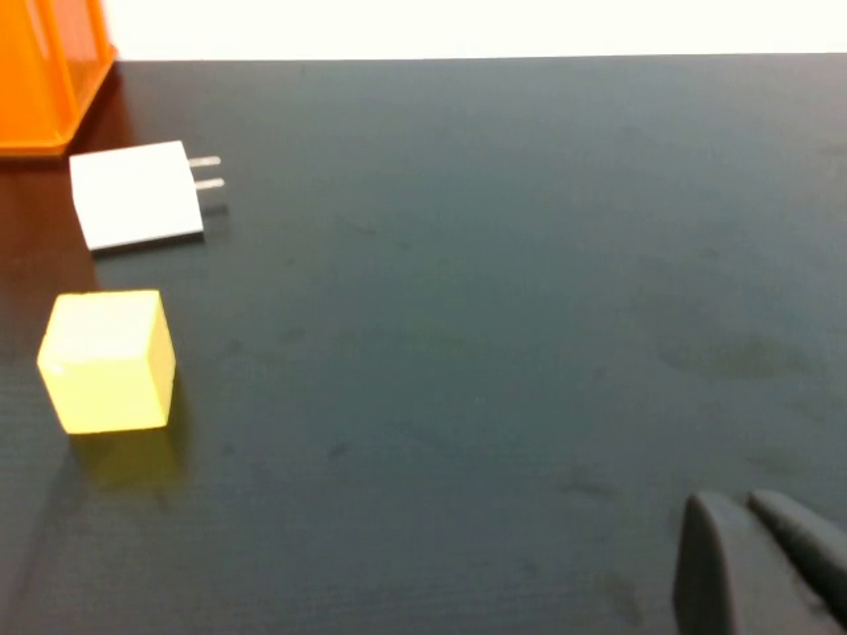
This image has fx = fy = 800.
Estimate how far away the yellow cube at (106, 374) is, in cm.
29.8
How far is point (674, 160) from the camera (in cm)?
47.0
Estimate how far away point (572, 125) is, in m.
0.502
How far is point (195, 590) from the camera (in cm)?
25.0
